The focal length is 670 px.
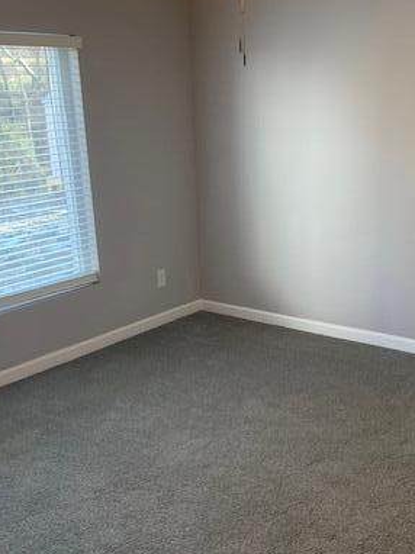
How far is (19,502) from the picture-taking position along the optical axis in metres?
2.69

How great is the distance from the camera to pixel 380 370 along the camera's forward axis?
3772mm

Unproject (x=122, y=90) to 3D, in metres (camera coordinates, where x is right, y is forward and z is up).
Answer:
(-0.52, 4.22, 1.16)

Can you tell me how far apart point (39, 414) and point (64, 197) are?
1.31 m

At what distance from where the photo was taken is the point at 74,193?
4089 mm

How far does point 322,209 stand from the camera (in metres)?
4.20

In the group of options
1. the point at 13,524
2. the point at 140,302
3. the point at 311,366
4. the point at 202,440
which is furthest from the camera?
the point at 140,302

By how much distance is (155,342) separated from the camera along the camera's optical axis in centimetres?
439

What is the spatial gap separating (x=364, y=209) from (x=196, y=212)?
1.34 meters

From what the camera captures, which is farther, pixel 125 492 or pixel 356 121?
pixel 356 121

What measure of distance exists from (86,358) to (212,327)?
924 mm

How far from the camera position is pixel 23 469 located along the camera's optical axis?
2.94 meters

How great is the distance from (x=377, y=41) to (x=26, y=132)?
6.65 ft

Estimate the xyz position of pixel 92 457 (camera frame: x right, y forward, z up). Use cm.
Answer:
(-51, 300, -80)

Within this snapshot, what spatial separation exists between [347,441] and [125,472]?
1.00 meters

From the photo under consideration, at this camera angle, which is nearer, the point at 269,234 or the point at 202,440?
the point at 202,440

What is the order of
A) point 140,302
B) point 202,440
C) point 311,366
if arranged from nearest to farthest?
point 202,440
point 311,366
point 140,302

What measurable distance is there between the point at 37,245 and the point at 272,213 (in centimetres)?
153

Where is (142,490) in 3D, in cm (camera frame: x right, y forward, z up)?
(-26, 271, -87)

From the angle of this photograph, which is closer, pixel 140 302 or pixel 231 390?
pixel 231 390

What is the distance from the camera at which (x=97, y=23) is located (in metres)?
4.02

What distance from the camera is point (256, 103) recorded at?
435cm

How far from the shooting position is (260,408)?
3.38 m
